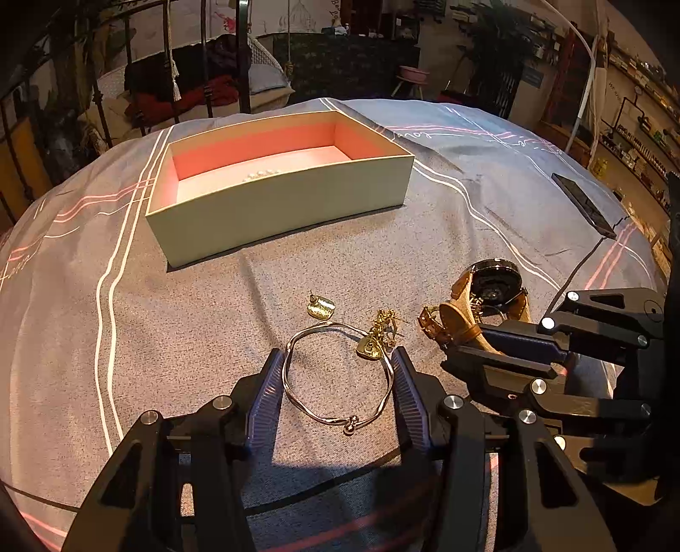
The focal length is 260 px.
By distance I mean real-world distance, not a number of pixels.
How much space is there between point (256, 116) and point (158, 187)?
31.8 centimetres

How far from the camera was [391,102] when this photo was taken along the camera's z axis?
457 millimetres

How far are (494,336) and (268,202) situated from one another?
15.3 centimetres

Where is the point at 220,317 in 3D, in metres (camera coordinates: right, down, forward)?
(-0.067, 0.017, 0.135)

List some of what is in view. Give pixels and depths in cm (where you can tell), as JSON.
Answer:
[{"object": "striped grey bedspread", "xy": [127, 323], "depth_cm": 12.0}, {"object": "small heart charm", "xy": [368, 348], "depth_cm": 12.8}, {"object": "thin silver bangle", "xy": [335, 373]}, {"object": "open pink-lined box", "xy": [276, 208], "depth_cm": 16.5}]

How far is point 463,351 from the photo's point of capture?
0.359 ft

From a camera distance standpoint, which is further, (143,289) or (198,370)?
(143,289)

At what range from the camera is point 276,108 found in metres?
1.160

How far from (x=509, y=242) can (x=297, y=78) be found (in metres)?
2.412

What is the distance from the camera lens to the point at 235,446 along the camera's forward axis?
0.198 ft

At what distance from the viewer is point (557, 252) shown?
0.190 meters

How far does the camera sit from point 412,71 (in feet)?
6.523

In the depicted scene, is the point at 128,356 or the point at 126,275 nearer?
the point at 128,356

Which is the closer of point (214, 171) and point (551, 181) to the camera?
point (214, 171)

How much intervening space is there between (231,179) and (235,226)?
4.36 inches

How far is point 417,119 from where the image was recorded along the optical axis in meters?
0.386

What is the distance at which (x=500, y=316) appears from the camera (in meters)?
0.141

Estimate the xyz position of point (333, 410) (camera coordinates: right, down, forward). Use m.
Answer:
(-0.003, 0.056, 0.108)
